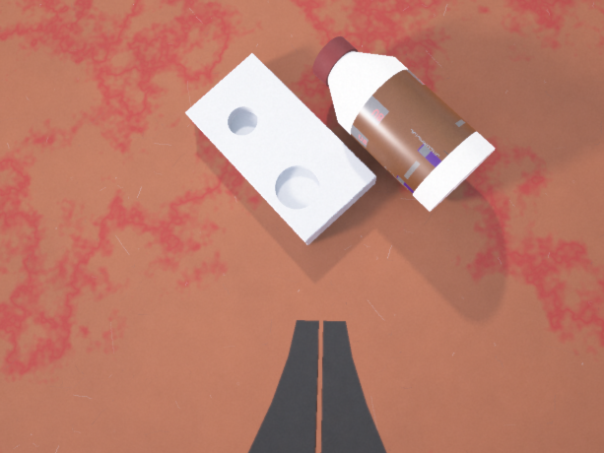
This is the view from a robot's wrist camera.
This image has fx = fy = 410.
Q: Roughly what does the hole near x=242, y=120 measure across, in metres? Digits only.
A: 0.022
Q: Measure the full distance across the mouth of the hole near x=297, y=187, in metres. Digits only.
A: 0.030
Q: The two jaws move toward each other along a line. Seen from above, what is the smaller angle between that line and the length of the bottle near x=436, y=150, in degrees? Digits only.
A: 46
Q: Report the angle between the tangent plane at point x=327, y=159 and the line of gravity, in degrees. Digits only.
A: 90
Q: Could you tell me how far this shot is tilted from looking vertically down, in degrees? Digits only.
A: 12
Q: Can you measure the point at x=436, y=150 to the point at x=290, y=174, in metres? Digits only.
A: 0.099
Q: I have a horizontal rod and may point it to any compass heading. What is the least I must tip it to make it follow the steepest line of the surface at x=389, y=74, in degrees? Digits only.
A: 16
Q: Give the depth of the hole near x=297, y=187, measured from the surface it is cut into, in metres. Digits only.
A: 0.004
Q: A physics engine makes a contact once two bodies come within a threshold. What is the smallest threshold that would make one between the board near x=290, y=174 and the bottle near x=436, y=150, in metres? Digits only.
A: 0.007
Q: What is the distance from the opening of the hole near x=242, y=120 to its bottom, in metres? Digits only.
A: 0.008
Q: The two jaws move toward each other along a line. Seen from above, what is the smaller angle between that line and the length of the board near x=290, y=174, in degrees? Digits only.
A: 46
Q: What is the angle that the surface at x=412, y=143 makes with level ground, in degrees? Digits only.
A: 29
